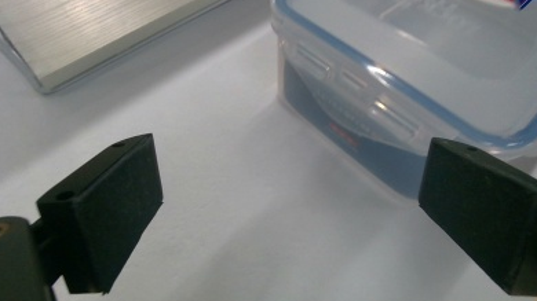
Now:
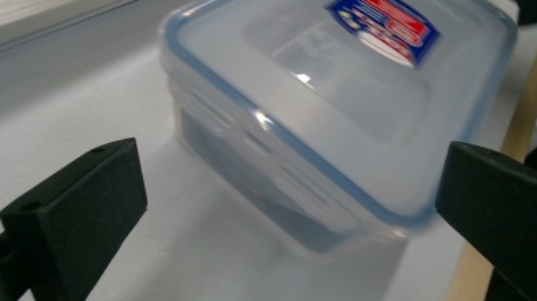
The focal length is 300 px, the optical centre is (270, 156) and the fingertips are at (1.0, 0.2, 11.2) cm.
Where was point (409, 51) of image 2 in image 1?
out of view
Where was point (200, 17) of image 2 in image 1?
out of view
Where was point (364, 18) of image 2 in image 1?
out of view
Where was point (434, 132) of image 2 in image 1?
out of view
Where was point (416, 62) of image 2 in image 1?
[519, 1]
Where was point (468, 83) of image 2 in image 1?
out of view
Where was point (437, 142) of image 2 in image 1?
out of view
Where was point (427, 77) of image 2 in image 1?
out of view
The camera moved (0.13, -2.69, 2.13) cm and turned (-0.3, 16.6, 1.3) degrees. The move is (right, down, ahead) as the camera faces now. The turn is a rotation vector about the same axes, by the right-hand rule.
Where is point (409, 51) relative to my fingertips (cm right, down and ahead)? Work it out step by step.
In image 1: out of view, so can't triangulate
Depth by eye ≈ 13.9 cm
Right of the camera = (x - centre x) · depth / focal length = (409 - 270) · 13.9 / 300 = 6.4 cm
Down from the camera = (y - centre y) · depth / focal length = (51 - 156) · 13.9 / 300 = -4.9 cm
From the fingertips = (right, down, depth) - fingertips = (6.4, -4.9, 13.9) - (1.0, 0.2, 11.2) = (5.4, -5.1, 2.7) cm
Between the fingers? no
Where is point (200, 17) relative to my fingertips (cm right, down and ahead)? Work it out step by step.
In image 1: out of view, so can't triangulate
Depth by eye ≈ 12.0 cm
Right of the camera = (x - centre x) · depth / focal length = (200 - 270) · 12.0 / 300 = -2.8 cm
Down from the camera = (y - centre y) · depth / focal length = (17 - 156) · 12.0 / 300 = -5.6 cm
From the fingertips = (right, down, depth) - fingertips = (-2.8, -5.6, 12.0) - (1.0, 0.2, 11.2) = (-3.8, -5.8, 0.8) cm
Between the fingers? no
